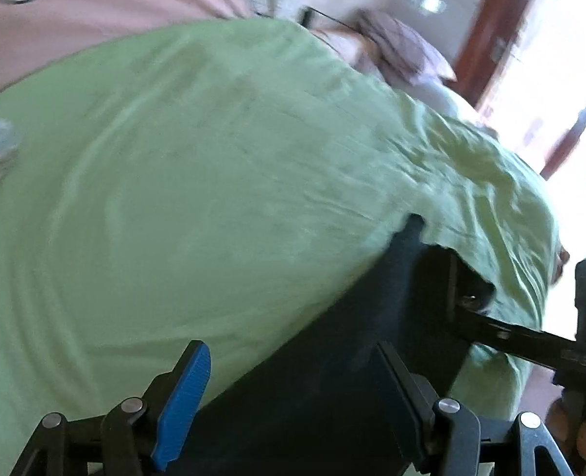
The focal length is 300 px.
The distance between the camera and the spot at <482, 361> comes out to 19 centimeters.
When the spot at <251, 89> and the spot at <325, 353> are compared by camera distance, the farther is the spot at <251, 89>.
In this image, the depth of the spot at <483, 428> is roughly 6 centimeters.
